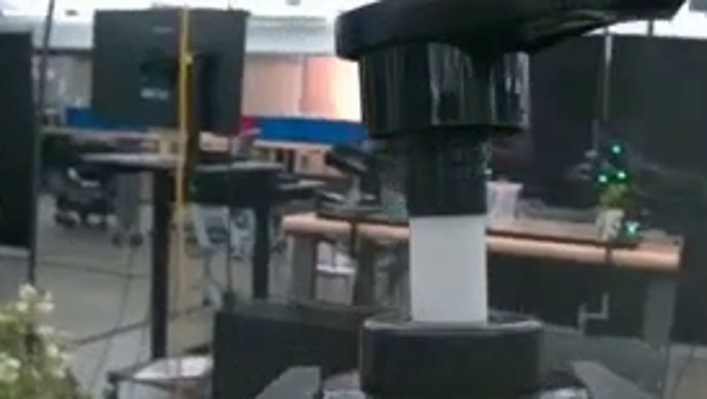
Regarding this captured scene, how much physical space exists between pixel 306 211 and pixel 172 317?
3.345ft

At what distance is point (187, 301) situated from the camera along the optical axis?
3.850 m

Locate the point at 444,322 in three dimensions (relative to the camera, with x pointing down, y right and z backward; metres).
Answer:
(0.014, 0.010, -0.092)

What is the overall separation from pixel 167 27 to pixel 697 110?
2.544m

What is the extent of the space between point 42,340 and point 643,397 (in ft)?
1.031

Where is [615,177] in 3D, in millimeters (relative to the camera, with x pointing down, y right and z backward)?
(-69, 862, -2754)

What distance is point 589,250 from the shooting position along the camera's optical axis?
2325 mm

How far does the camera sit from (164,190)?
3.238 metres

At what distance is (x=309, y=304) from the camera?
2.638 meters

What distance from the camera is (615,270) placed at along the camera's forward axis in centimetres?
227.4

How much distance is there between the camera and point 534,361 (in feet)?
0.297

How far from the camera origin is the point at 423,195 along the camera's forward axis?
0.094 m

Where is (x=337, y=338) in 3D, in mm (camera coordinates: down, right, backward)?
(403, -43, -2401)

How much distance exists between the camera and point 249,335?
8.153 ft

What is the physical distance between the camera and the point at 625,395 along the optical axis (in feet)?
0.307
